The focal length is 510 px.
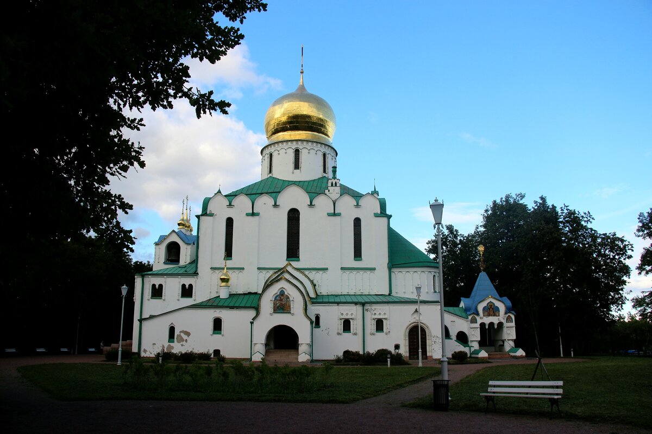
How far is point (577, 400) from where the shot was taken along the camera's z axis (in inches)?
458

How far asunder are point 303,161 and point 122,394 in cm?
2678

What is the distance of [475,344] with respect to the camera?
31391mm

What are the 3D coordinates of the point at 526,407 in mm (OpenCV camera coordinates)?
(4270, 4062, 10891)

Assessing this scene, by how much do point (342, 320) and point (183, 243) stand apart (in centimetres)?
1307

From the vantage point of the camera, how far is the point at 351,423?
9242mm

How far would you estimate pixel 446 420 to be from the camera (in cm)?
959

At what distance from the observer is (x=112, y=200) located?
9.44 meters

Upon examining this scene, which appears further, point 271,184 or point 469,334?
point 271,184

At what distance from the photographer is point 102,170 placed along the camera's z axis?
8672 mm

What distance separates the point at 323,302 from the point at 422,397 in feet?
55.2

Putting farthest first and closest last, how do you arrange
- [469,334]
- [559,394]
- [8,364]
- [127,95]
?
[469,334], [8,364], [559,394], [127,95]

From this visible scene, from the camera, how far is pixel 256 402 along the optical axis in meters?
12.0

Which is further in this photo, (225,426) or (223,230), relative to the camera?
(223,230)

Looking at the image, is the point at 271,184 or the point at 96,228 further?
the point at 271,184

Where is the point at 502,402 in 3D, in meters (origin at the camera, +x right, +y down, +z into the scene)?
(4.04, 4.24, 11.69)

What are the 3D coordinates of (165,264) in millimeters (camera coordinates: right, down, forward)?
(-10996, 3267, 35188)

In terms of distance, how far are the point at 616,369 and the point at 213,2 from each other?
18998 mm

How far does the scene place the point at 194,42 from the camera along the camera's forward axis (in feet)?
28.6

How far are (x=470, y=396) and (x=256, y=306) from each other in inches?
713

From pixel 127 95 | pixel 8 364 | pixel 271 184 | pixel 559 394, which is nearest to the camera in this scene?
pixel 127 95

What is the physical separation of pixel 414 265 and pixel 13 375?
2190 centimetres

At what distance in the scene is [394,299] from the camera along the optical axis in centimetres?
2961
